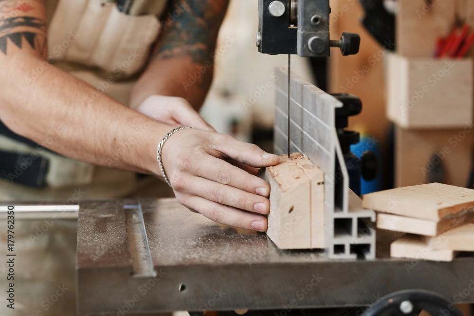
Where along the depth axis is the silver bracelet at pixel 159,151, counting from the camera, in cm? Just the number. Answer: 91.1
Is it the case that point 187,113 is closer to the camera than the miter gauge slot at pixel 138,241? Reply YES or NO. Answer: NO
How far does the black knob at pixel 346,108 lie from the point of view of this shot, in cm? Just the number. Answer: 96.2
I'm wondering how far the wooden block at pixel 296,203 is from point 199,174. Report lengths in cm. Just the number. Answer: 13.5
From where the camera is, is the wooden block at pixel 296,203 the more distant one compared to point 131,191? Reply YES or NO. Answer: NO
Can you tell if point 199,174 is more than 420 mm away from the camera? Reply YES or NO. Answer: YES
